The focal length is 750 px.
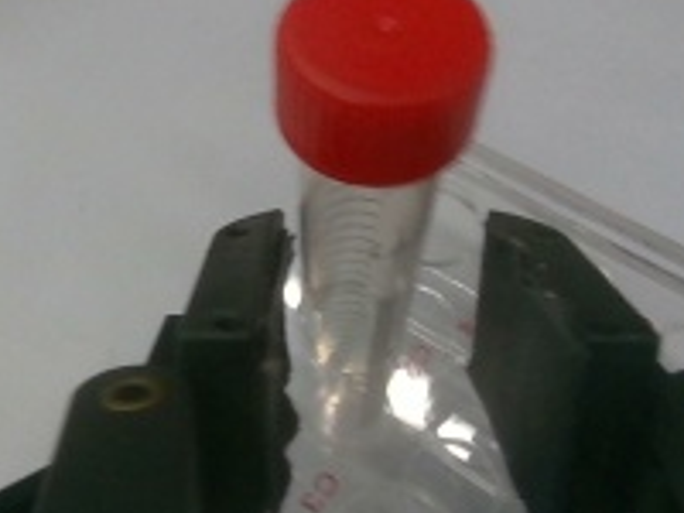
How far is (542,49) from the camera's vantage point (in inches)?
9.89

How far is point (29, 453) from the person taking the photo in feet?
0.575

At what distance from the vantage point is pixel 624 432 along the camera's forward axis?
73 millimetres

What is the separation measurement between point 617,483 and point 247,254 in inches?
1.85

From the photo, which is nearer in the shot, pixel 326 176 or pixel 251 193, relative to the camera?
pixel 326 176

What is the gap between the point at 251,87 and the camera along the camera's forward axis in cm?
24.1

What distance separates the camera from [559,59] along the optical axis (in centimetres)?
24.9

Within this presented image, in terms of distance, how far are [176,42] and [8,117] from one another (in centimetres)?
6.1

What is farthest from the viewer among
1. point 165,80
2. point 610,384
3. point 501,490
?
point 165,80

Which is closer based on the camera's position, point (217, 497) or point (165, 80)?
point (217, 497)

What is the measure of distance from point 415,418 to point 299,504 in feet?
0.108

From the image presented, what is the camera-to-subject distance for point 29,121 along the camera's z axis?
23.3 cm

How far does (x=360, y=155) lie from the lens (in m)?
0.069

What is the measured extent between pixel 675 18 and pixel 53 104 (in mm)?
213

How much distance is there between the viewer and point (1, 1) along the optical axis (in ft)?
0.869

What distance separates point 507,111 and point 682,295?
13.0cm

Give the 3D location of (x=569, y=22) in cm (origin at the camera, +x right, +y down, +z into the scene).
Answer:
(7.8, -8.1, 25.8)

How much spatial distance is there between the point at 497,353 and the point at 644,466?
0.88 inches

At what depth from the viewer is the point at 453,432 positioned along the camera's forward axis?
174mm

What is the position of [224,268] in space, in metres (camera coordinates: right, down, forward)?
(-0.014, 0.001, 0.087)

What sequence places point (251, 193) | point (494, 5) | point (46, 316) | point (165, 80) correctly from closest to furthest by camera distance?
1. point (46, 316)
2. point (251, 193)
3. point (165, 80)
4. point (494, 5)

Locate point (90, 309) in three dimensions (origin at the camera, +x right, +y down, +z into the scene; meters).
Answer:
(-0.067, 0.014, 0.197)

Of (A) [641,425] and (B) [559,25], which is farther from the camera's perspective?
(B) [559,25]
